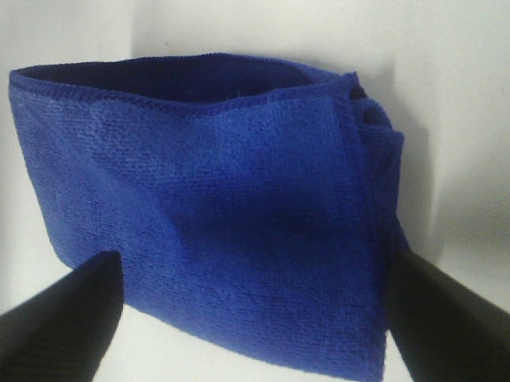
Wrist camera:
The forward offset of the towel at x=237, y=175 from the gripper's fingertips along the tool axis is 16 mm.
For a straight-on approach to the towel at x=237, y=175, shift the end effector 5 mm left and 28 mm up.
